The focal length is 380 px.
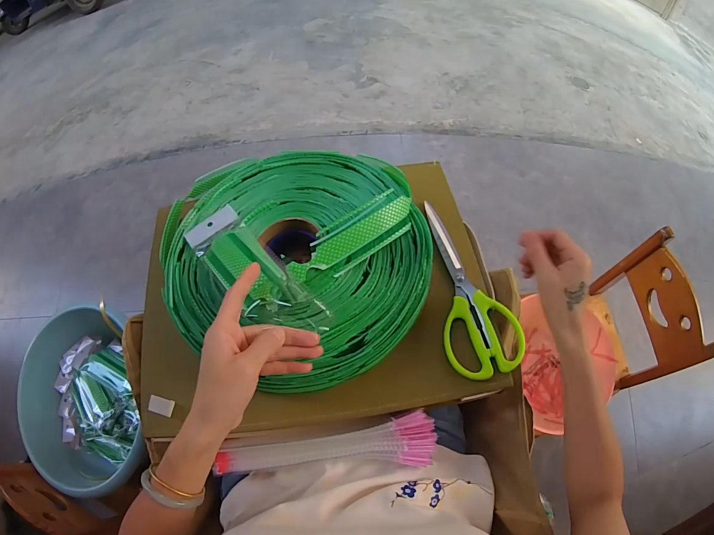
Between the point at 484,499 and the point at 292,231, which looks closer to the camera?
the point at 484,499

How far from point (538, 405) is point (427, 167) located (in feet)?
1.504

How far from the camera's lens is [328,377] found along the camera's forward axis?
36.1 centimetres

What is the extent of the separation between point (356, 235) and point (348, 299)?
72mm

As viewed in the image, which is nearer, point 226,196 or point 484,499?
point 484,499

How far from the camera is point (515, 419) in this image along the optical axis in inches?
16.61

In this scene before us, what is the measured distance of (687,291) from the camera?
44.9 centimetres

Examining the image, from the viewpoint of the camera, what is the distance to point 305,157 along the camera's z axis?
50.7 centimetres

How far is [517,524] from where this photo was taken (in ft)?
0.982

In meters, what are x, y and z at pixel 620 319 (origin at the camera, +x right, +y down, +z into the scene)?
(0.850, 0.150, 0.996)

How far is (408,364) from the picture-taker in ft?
1.350

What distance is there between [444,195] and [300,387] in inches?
12.97

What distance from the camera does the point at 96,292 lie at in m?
1.061

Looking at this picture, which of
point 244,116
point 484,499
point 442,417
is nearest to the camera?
point 484,499

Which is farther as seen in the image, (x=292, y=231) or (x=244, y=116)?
(x=244, y=116)

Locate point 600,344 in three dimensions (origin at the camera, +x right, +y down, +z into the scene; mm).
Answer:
(444, 132, 576)

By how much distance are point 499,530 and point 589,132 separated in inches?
62.16

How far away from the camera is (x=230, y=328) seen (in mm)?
289

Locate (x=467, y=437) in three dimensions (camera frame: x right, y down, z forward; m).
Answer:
(0.149, 0.229, 0.458)

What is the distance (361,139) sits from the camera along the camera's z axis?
48.68 inches

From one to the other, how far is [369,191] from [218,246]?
195 millimetres

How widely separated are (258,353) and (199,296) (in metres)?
0.162

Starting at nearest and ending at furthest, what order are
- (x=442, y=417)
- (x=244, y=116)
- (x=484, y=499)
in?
1. (x=484, y=499)
2. (x=442, y=417)
3. (x=244, y=116)
